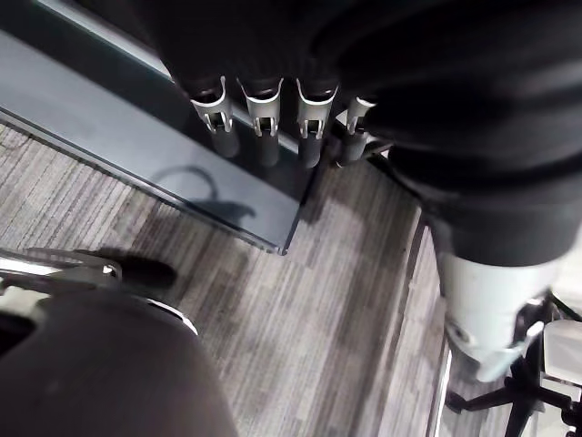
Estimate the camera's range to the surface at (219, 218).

48.8 centimeters

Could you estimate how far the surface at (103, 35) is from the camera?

41.5 centimeters

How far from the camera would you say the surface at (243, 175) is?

51.4 centimeters

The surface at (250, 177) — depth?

52.0 centimeters

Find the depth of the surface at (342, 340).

75.8 centimeters

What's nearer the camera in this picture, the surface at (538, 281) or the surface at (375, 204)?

The surface at (538, 281)

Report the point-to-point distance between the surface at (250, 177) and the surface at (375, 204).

48.4 centimeters

